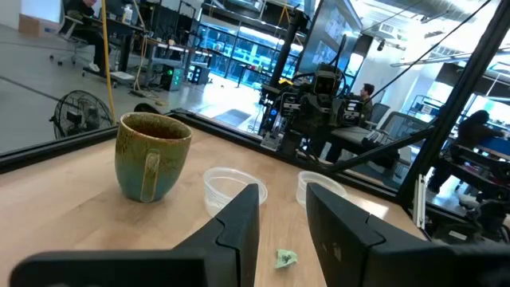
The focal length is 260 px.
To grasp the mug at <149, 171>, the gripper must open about 9.0 centimetres.
